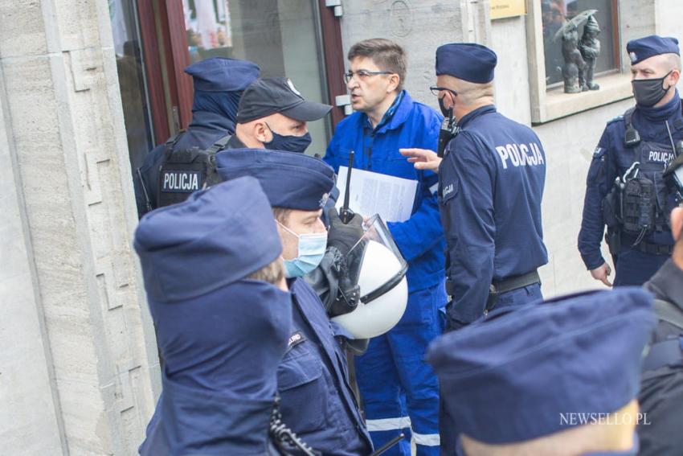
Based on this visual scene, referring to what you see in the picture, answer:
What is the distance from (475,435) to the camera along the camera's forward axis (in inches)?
58.8

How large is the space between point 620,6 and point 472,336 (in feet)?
24.4

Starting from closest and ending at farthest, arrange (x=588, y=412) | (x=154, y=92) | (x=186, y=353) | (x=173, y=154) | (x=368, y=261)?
(x=588, y=412) → (x=186, y=353) → (x=368, y=261) → (x=173, y=154) → (x=154, y=92)

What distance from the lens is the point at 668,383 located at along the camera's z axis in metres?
1.85

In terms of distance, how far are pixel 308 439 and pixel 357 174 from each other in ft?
8.02

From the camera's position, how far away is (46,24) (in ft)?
11.1

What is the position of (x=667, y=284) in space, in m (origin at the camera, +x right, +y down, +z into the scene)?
(0.73, 0.13, 2.03)

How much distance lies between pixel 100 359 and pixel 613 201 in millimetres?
2883

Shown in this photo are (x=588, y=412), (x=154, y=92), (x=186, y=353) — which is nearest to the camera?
(x=588, y=412)

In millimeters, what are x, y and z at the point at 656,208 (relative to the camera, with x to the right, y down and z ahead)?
(1671, -102, 4781)

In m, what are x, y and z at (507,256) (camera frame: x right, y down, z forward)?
(0.72, 0.12, 3.93)

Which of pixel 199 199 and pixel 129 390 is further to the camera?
pixel 129 390

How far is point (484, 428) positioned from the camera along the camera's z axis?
1466 mm

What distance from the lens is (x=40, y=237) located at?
11.8 feet

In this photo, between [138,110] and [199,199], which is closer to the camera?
[199,199]

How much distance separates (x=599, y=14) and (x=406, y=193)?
457cm

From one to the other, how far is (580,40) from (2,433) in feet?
18.5

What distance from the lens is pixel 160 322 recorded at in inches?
69.8

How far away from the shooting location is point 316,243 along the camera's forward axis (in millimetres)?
2631

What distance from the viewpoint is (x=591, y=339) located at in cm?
142

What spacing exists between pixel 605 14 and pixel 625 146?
366 centimetres

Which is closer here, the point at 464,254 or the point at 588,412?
the point at 588,412

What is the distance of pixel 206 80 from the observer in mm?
4234
